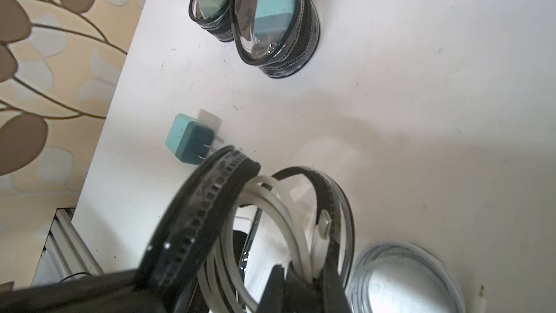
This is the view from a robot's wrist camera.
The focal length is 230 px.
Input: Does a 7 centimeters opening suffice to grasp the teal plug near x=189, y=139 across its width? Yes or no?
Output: Yes
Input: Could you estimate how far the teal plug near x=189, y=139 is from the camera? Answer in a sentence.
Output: Looking through the camera, the teal plug near x=189, y=139 is about 23.8 centimeters away.
